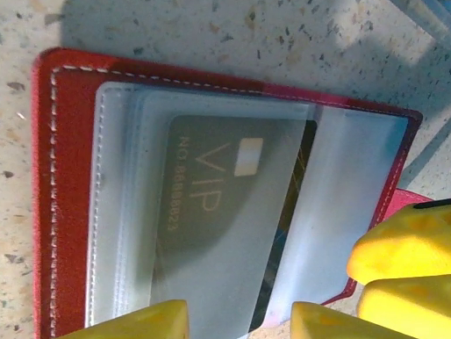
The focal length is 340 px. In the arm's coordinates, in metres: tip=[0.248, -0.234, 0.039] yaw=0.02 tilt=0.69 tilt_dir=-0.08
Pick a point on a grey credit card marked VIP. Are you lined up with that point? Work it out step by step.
Grey credit card marked VIP: pixel (218, 212)
Where the gripper would land if it went straight down: (203, 283)
Gap right in the picture ≈ 0.007 m
Gap up in the picture ≈ 0.023 m
Picture right, in the arm's axes = (cos(yaw), sin(yaw)) = (cos(0.02), sin(0.02)) = (1.000, 0.020)
Picture up, in the arm's axes = (-sin(yaw), cos(yaw)) = (-0.020, 1.000)
Move = gap right × picture right + gap up × picture up = 0.007 × (1.000, 0.020) + 0.023 × (-0.020, 1.000) = (0.007, 0.023) m
Target = tip + move = (0.248, -0.234) + (0.007, 0.023) = (0.255, -0.211) m
Distance to move = √(0.007² + 0.023²) = 0.024 m
Lined up (within 0.02 m)? 0.024 ≥ 0.02, so no
